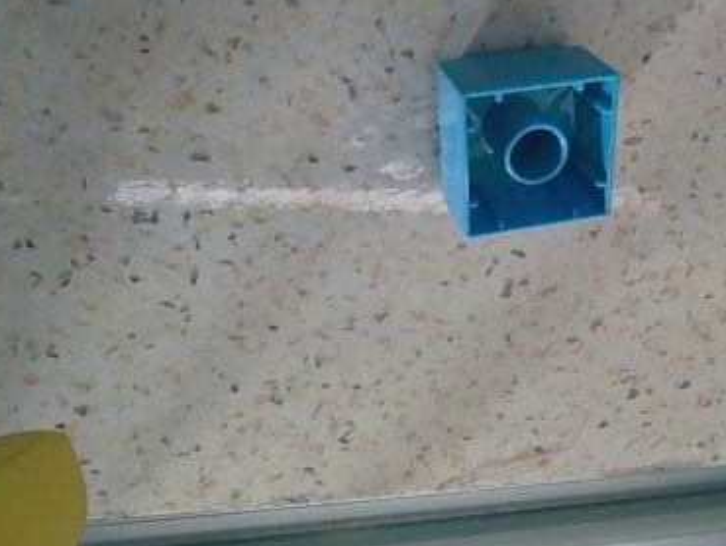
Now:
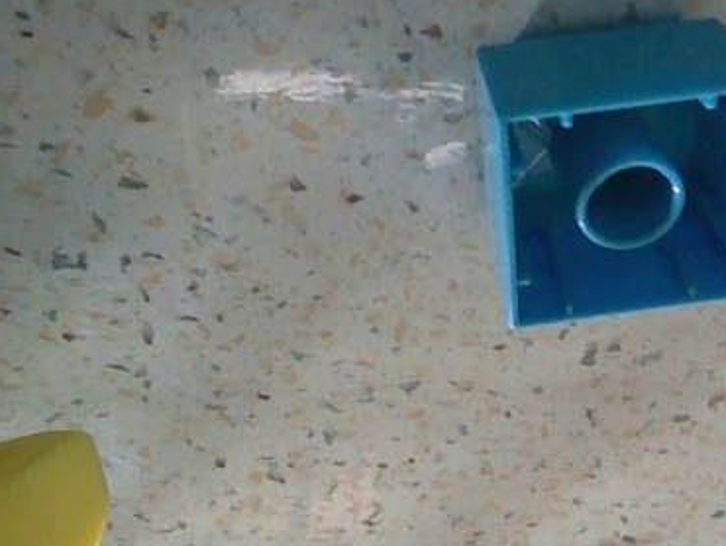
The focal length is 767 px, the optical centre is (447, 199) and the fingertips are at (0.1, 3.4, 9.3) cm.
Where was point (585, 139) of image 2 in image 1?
[505, 119]
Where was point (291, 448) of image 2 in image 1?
[289, 373]
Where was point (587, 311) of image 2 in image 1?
[512, 226]
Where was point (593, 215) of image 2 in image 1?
[513, 162]
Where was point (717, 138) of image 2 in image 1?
[584, 120]
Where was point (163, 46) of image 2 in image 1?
[234, 60]
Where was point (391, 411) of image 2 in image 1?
[366, 338]
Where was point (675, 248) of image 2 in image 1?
[563, 189]
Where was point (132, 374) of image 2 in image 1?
[177, 310]
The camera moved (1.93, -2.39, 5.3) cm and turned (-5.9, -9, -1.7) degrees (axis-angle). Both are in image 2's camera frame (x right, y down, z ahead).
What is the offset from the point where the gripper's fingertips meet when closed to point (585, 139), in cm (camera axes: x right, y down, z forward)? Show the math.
Same point in image 1: (505, 119)
Lens distortion: small
With the camera's turn undone = (505, 119) rotated by (5.9, 9, 1.7) degrees = (634, 38)
Disparity in y = 38 − 139 = -101 px
Pixels from centre = 38 − 199 = -161 px
Depth = (focal length × move down − pixels from centre × move ahead) / disparity = (767 × (-2.39) − (-161) × 5.3) / (-101) = (-1833.13 − (-853.3)) / (-101) = -979.83 / (-101) = 9.7 cm
Right of the camera = (x − centre x) × depth / focal length = (585 − 447) × 9.7 / 767 = 1.7 cm
Down from the camera = (y − centre y) × depth / focal length = (139 − 199) × 9.7 / 767 = -0.8 cm
Offset = (right, down, depth) − fingertips = (1.7, -0.8, 9.7) − (0.1, 3.4, 9.3) = (1.6, -4.2, 0.4) cm
Would the fingertips close on that exact spot? no
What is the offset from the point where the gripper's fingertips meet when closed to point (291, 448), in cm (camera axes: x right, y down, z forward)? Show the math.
Same point in image 1: (289, 373)
Lens distortion: small
With the camera's turn undone = (289, 373) rotated by (5.9, 9, 1.7) degrees = (410, 286)
Disparity in y = 286 − 448 = -162 px
Pixels from centre = 286 − 199 = 87 px
Depth = (focal length × move down − pixels from centre × move ahead) / disparity = (767 × (-2.39) − 87 × 5.3) / (-162) = (-1833.13 − 461.1) / (-162) = -2294.23 / (-162) = 14.2 cm
Right of the camera = (x − centre x) × depth / focal length = (291 − 447) × 14.2 / 767 = -2.9 cm
Down from the camera = (y − centre y) × depth / focal length = (448 − 199) × 14.2 / 767 = 4.6 cm
Offset = (right, down, depth) − fingertips = (-2.9, 4.6, 14.2) − (0.1, 3.4, 9.3) = (-3.0, 1.2, 4.9) cm
Would the fingertips close on that exact spot? no
